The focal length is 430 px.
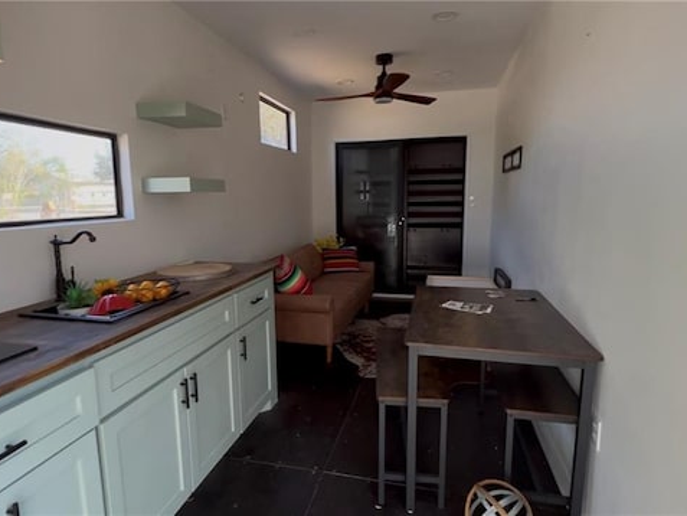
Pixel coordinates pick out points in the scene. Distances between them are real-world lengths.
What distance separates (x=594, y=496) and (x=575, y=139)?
154cm

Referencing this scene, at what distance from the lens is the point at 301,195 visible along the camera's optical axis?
5570 mm

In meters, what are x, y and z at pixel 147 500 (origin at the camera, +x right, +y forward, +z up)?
(-0.76, 1.64, -0.94)

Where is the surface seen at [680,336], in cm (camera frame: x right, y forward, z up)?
(85, 113, -20)

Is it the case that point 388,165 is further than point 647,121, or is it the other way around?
point 388,165

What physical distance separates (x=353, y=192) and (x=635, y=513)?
4969mm

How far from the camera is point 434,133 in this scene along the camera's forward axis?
5594mm

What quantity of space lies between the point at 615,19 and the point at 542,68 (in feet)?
4.29

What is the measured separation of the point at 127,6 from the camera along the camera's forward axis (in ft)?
7.66

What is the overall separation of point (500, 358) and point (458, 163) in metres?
4.37

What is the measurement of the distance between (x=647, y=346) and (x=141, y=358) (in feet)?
5.45

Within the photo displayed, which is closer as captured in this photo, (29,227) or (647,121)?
(647,121)

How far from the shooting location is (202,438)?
2009mm

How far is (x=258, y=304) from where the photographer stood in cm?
261

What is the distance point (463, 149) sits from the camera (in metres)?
5.62

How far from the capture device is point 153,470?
5.47ft

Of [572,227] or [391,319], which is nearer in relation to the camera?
[572,227]

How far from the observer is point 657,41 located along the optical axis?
1320 millimetres

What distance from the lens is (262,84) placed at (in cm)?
420

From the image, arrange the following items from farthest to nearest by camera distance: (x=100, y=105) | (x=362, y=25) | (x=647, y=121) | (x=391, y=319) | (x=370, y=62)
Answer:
(x=391, y=319)
(x=370, y=62)
(x=362, y=25)
(x=100, y=105)
(x=647, y=121)

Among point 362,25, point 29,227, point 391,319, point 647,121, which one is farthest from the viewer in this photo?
point 391,319

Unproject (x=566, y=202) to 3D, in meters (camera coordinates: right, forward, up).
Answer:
(1.11, 2.21, 0.28)

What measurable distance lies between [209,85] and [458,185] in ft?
11.6
